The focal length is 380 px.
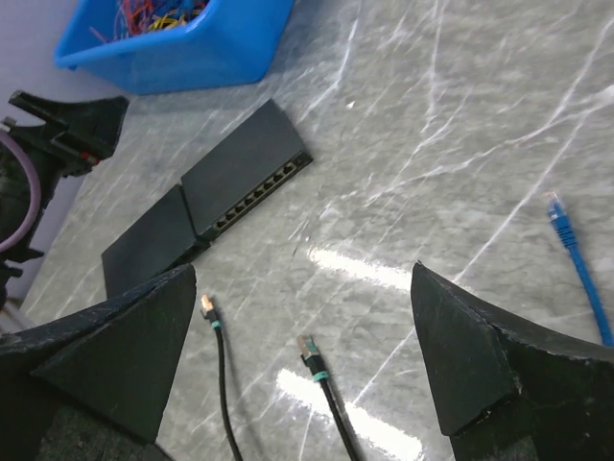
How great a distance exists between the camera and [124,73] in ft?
1.921

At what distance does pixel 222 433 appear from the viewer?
35.9 cm

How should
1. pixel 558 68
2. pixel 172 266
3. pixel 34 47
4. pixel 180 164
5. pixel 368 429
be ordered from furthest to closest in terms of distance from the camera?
pixel 34 47 → pixel 180 164 → pixel 172 266 → pixel 558 68 → pixel 368 429

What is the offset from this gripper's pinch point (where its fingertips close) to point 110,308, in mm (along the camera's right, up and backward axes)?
(-47, -2, 52)

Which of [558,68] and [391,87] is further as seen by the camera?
[391,87]

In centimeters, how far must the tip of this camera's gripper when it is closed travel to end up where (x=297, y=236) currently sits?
24.5

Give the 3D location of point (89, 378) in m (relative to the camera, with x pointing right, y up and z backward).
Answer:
(-0.049, -0.033, -0.081)

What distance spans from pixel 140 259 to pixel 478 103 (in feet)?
1.380

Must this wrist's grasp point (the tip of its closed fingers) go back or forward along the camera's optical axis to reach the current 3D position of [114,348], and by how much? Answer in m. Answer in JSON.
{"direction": "back", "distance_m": 0.058}

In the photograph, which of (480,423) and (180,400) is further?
(180,400)

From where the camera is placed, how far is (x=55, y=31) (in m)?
0.639

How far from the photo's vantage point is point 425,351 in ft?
0.421

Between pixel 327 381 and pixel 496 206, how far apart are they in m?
0.203

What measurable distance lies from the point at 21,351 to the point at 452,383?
0.099 meters

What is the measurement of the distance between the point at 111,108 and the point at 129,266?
0.636 feet

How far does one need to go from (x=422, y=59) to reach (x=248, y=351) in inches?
13.76

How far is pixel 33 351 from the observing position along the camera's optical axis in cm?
6.7

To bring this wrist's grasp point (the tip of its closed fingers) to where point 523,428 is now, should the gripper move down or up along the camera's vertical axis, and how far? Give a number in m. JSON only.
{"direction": "down", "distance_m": 0.019}

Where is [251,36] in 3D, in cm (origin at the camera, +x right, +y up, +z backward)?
(-7.7, 23.8, -46.4)

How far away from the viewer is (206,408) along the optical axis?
1.240 feet

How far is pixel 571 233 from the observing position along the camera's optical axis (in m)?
0.260

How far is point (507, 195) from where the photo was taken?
0.303 m

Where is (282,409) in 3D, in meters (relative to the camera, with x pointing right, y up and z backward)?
(-0.029, -0.162, -0.337)

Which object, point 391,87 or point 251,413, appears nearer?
point 251,413

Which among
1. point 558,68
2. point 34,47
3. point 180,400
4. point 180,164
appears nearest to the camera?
point 558,68

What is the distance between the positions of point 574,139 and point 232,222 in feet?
1.121

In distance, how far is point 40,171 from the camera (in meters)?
0.394
